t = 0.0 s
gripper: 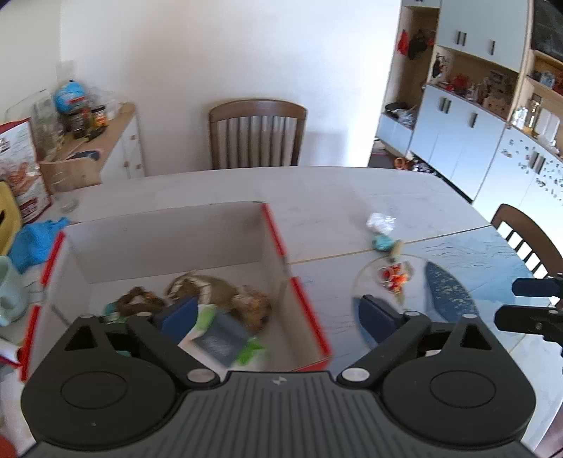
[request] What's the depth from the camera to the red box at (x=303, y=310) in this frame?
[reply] 23 centimeters.
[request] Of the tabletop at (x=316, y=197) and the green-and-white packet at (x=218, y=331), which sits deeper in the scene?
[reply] The more distant is the tabletop.
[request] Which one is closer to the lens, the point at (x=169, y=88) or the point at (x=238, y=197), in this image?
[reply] It's the point at (x=238, y=197).
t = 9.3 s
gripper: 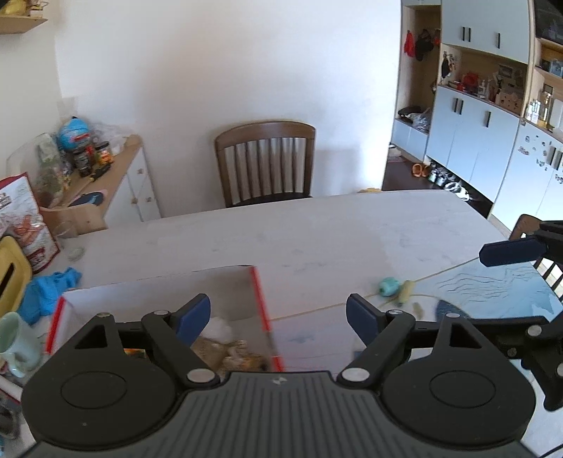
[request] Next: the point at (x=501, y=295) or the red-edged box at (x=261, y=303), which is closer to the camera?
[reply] Going with the red-edged box at (x=261, y=303).
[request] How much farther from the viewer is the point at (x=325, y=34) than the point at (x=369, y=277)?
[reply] By about 49 centimeters.
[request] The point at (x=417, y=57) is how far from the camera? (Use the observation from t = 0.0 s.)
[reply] Close to 231 centimeters.
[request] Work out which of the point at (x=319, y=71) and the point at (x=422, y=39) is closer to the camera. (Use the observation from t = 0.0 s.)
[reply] It's the point at (x=319, y=71).
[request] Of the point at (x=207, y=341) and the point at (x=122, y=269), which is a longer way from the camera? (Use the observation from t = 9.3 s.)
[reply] The point at (x=122, y=269) lies farther out.
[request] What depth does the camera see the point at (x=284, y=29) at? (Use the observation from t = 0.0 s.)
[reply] 92 centimeters or so.
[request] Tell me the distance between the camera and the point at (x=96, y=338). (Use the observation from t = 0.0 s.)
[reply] Looks like 7 centimeters.
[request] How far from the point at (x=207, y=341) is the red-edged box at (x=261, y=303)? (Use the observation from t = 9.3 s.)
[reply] Around 10 centimeters.
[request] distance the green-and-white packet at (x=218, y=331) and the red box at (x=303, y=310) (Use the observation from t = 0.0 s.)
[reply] Estimated: 8 centimeters.
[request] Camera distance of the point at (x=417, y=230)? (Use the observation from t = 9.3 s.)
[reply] Somewhere near 54 centimeters.
